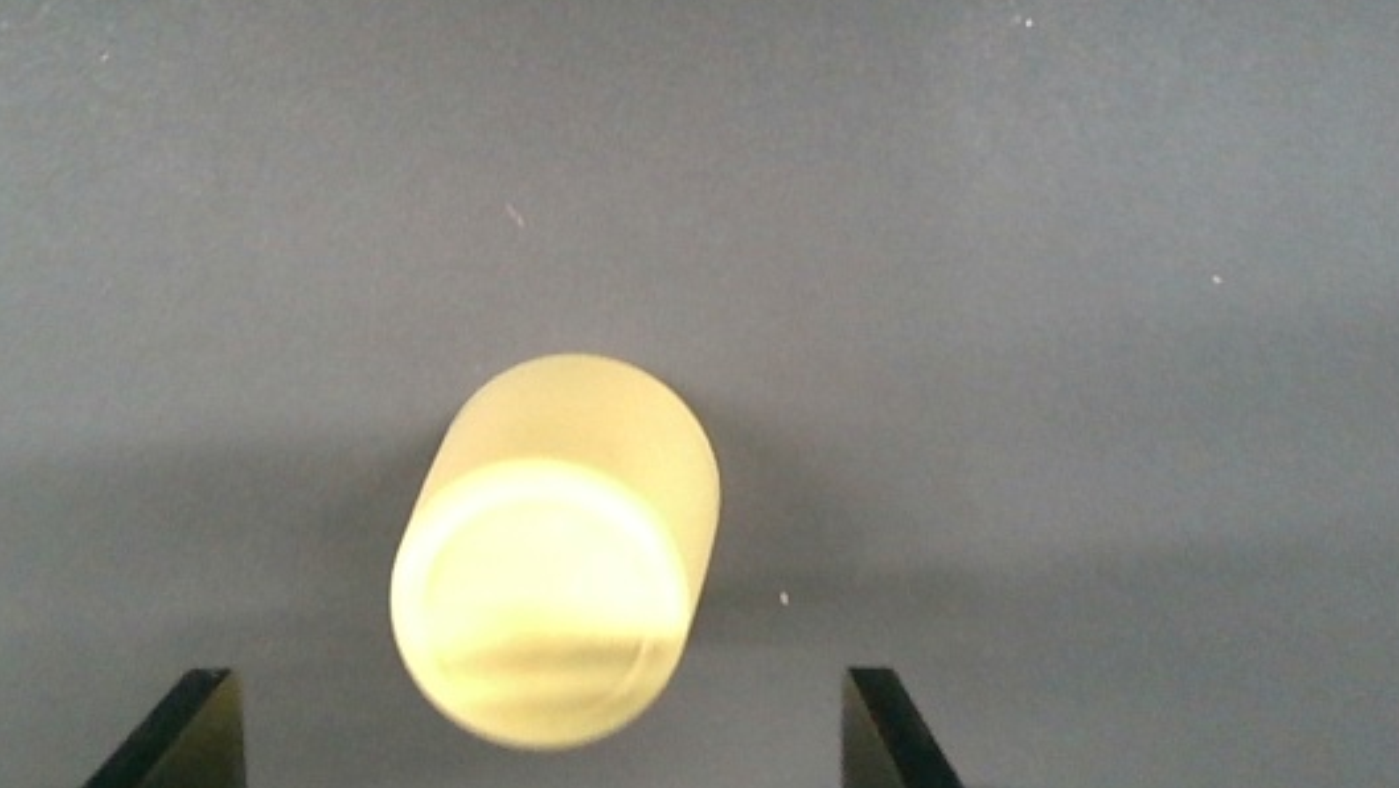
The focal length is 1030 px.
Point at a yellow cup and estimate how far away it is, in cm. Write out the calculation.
Location: (556, 551)
Opposite edges: (417, 504), (695, 597)
Span in the image = √((695 - 417)² + (597 - 504)²) = 293 px
True span ≈ 5.7 cm
Distance = focal length · true span / span in the image = 1030 · 5.7 / 293 = 20.0 cm
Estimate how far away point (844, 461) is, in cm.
26.8
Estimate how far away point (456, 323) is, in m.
0.269
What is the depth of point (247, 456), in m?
0.276
